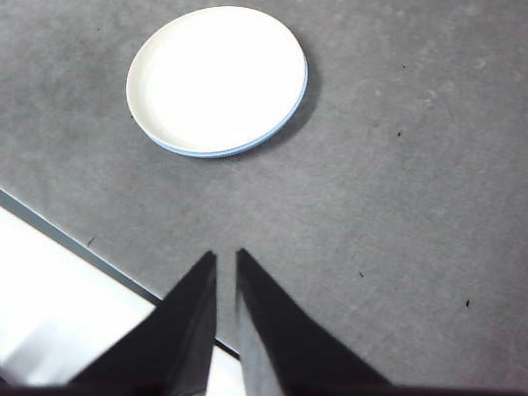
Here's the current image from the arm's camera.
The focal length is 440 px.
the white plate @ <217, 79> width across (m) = 0.20
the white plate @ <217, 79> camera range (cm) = 52
